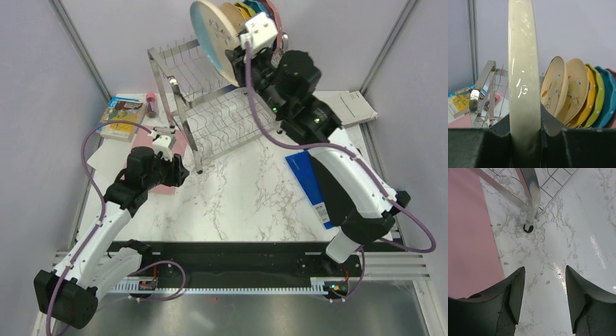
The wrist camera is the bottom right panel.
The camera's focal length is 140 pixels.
How far forward, along the gripper's axis, is the pink cutting board at x=460, y=237 from the tips of the jaws in cm? Answer: 12.7
How far should you strafe to line up with the pink cutting board at x=460, y=237 in cm? Answer: left 18.0
